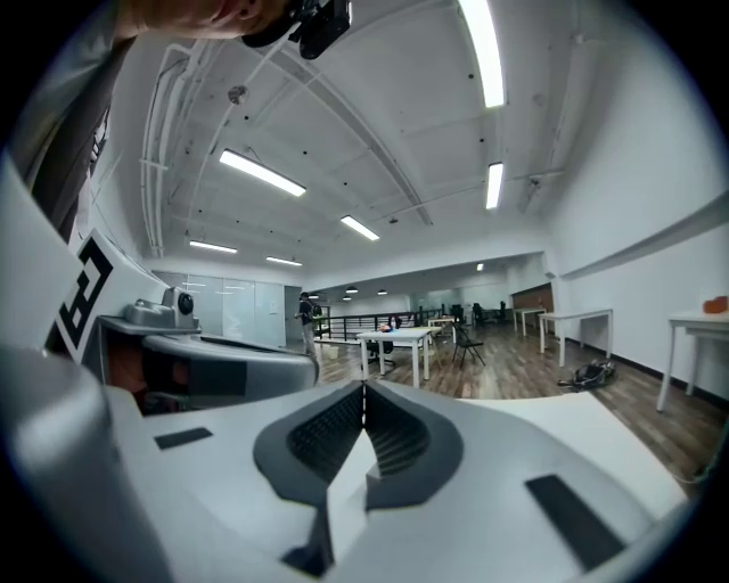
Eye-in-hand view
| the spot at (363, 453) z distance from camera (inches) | 10.6 |
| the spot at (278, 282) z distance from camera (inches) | 222.5 |
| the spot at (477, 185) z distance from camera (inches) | 108.9 |
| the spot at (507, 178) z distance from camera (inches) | 91.1 |
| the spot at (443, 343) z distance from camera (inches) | 175.7 |
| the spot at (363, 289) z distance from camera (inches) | 230.7 |
